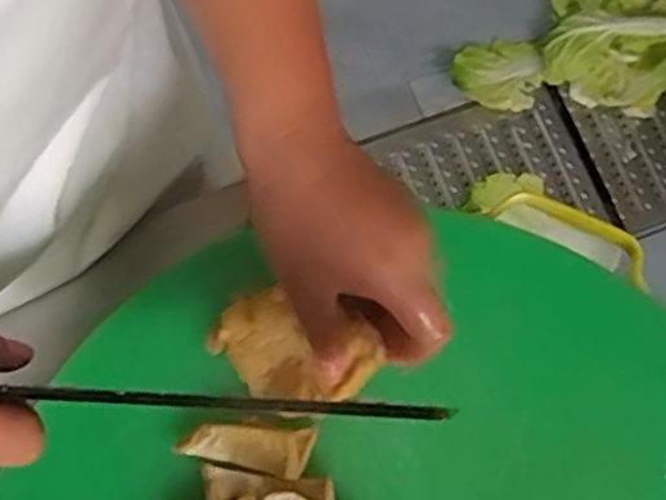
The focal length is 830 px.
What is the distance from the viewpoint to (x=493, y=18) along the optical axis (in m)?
1.508

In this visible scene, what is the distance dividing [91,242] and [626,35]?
1205 millimetres

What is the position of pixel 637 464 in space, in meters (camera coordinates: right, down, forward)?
(0.156, 0.110, 0.425)

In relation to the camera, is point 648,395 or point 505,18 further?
point 505,18

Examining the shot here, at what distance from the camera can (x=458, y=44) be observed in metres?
1.514

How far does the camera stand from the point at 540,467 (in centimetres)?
42.7

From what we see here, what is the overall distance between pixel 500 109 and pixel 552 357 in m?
1.041

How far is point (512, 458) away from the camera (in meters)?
0.428

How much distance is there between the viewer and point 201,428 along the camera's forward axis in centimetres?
41.8

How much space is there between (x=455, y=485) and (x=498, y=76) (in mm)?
1108

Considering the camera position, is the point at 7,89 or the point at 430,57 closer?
the point at 7,89

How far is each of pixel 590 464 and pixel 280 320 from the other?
0.578ft

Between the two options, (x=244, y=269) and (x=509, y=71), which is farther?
(x=509, y=71)

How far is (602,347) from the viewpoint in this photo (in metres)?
0.440

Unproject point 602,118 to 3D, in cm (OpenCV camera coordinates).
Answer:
(45.8, -22.3, 141.6)

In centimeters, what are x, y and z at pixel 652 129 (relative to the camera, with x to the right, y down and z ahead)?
(54.5, -20.6, 141.9)

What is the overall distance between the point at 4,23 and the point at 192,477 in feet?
0.863

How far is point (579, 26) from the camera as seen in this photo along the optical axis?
1460 mm

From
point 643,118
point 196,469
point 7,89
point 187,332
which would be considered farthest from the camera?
point 643,118

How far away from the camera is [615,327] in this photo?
0.444 metres

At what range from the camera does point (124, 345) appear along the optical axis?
465 millimetres

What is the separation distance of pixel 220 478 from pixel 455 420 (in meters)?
0.123

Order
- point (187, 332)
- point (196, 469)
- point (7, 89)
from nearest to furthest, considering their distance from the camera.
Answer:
1. point (7, 89)
2. point (196, 469)
3. point (187, 332)
